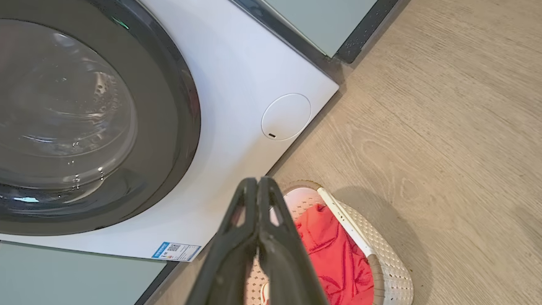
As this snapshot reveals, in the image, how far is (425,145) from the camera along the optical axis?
0.51 meters

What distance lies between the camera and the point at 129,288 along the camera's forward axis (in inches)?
32.41

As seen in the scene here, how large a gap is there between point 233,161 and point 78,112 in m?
0.30

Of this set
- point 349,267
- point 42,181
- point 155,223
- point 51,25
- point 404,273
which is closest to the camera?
point 51,25

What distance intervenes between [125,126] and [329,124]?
0.41 metres

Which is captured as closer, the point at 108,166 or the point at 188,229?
the point at 108,166

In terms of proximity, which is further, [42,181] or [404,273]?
[42,181]

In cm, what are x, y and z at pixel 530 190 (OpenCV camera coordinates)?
(32.1, 4.7, 38.9)

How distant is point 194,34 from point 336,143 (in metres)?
0.35

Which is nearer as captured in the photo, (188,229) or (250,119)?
(250,119)

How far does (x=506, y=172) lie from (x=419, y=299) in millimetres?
209

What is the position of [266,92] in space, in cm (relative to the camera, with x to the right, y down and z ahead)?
(-0.8, -11.3, 57.1)

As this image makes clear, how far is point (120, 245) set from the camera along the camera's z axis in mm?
689

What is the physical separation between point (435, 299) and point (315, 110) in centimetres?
38.4

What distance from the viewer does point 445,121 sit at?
492 millimetres

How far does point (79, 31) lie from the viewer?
0.37m

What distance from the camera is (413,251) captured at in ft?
1.55

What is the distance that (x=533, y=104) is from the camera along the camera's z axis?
16.21 inches

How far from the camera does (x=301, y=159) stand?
2.270 ft

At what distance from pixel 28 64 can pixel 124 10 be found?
0.17m

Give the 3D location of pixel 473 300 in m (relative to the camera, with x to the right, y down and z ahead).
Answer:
(0.253, 0.186, 0.399)

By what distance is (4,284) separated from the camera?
2.103 ft

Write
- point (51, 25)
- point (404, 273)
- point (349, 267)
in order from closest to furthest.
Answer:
point (51, 25) → point (404, 273) → point (349, 267)
